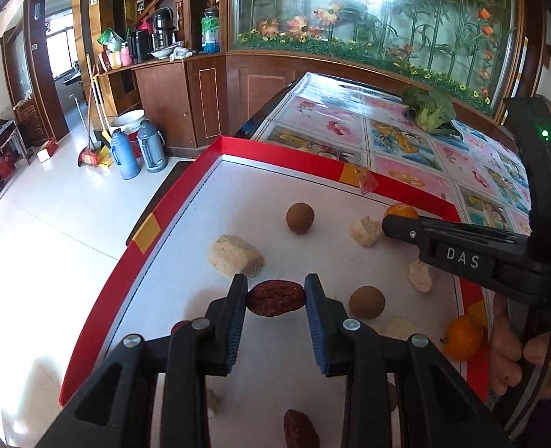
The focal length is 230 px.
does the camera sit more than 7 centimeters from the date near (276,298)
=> yes
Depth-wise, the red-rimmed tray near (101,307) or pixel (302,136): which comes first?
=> the red-rimmed tray near (101,307)
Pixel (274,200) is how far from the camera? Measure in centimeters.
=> around 19.7 centimeters
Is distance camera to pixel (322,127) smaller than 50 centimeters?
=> yes
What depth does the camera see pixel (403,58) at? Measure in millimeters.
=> around 895 millimeters
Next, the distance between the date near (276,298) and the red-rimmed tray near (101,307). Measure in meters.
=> around 0.105 meters
